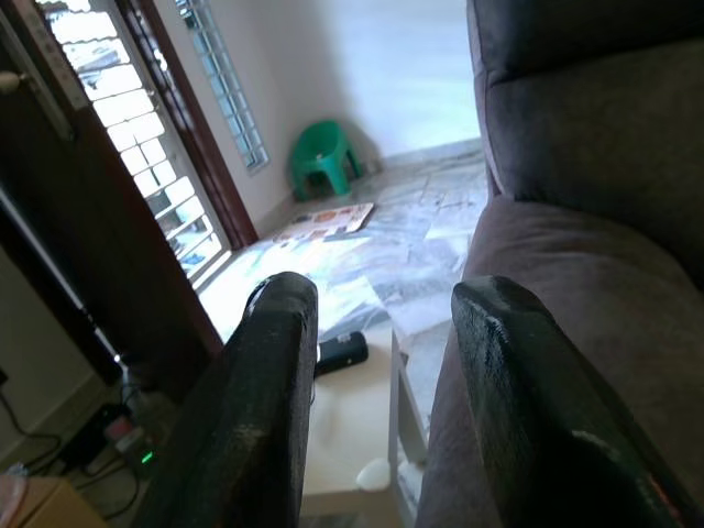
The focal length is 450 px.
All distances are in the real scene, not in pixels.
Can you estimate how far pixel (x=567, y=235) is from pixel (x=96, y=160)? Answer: Best guess: 77.7 cm.
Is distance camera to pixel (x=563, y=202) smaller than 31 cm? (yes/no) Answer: no
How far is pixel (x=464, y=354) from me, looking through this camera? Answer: That's 9.6 cm.
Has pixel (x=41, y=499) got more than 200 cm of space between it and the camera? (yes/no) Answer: no
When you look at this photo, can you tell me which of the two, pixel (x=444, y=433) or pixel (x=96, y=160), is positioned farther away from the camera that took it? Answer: Pixel (x=96, y=160) sits farther back.
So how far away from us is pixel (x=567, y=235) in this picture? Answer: 57.1 cm.
